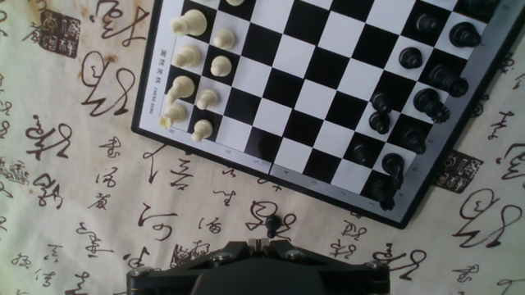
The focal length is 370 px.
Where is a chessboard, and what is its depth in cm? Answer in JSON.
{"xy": [320, 91], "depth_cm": 25.0}
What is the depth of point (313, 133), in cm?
26.2
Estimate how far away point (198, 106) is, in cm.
24.8
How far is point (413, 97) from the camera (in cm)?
24.2
